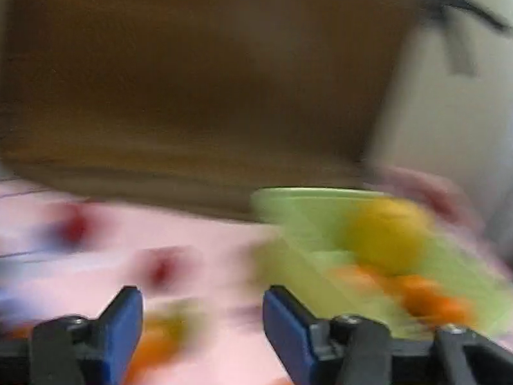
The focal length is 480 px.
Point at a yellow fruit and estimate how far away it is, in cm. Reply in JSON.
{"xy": [389, 230], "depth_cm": 35.6}
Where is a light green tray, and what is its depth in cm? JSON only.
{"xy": [311, 218], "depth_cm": 36.5}
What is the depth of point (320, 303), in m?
0.29
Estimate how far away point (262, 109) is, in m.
0.42
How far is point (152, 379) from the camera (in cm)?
21.6
